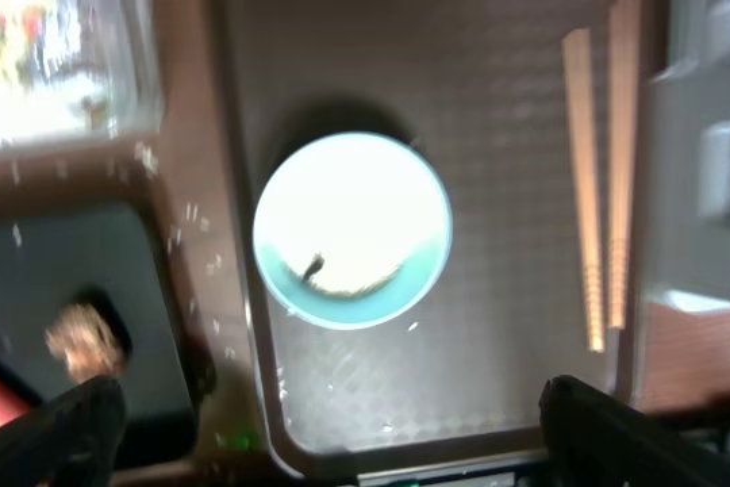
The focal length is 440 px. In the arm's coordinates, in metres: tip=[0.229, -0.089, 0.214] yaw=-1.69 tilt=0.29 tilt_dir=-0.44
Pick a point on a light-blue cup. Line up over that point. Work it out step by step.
Light-blue cup: at (357, 311)
Going straight down, the gripper lands at: (306, 239)
Gap right in the image ≈ 0.034 m
Gap up in the image ≈ -0.048 m
Image right, in the arm's axes = (cos(yaw), sin(yaw)) = (cos(-1.69), sin(-1.69)) = (-0.119, -0.993)
Image up, in the arm's axes = (-sin(yaw), cos(yaw)) = (0.993, -0.119)
Move = gap right × image right + gap up × image up = 0.034 × (-0.119, -0.993) + (-0.048) × (0.993, -0.119) = (-0.052, -0.028) m
New position = tip + move = (0.229, -0.089) + (-0.052, -0.028) = (0.177, -0.117) m
Distance to move = √((-0.052)² + (-0.028)²) = 0.059 m
Lined up already (within 0.02 m)? 0.059 ≥ 0.02, so no
